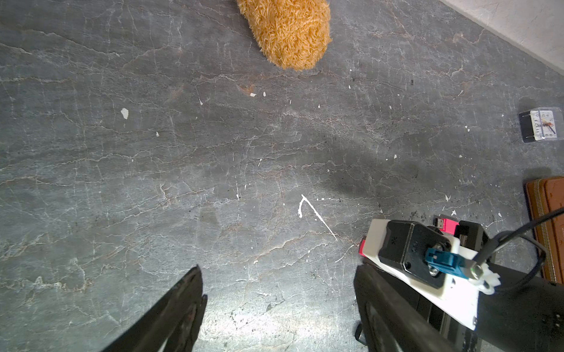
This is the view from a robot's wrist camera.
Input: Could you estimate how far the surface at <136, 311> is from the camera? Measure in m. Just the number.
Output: 0.181
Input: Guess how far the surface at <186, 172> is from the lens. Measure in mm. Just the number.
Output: 201
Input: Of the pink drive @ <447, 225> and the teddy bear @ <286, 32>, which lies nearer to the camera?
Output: teddy bear
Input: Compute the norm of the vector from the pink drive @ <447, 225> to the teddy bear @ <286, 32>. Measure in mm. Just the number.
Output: 325
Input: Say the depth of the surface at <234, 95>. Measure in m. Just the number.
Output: 0.222
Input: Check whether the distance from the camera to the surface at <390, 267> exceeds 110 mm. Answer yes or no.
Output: Yes.
